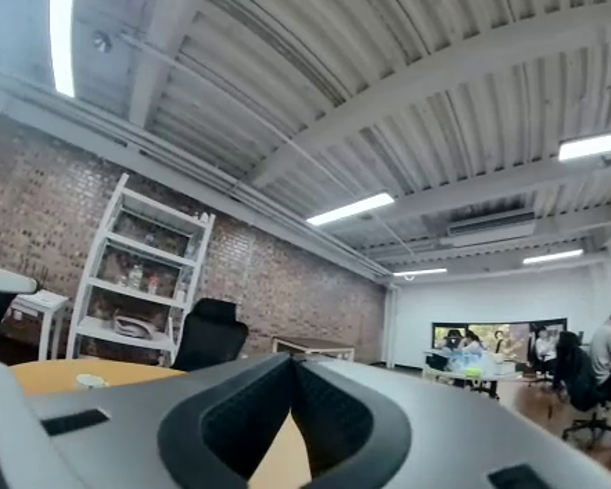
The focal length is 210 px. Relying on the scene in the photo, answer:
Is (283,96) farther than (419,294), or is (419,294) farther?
(419,294)

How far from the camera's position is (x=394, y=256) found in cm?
444.0

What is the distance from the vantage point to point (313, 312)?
3750mm

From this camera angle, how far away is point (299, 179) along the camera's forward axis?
2.847m

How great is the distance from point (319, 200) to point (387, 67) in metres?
2.117

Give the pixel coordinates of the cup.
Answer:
[93, 383]

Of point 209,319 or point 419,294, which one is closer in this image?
point 209,319

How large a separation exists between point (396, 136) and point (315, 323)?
320.2 cm

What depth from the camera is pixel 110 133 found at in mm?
1607

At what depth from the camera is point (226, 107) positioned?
71.66 inches

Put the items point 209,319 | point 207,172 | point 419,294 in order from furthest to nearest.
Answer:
point 419,294, point 207,172, point 209,319

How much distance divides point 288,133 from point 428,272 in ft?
12.960

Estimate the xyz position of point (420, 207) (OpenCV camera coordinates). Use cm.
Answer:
(155.6, -51.1, 267.5)

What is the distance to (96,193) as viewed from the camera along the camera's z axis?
5.398ft

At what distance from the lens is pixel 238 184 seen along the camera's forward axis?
243.0 centimetres

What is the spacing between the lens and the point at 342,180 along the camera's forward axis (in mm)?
2776

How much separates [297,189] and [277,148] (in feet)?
2.739

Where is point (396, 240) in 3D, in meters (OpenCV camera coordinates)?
(1.905, -0.095, 4.241)
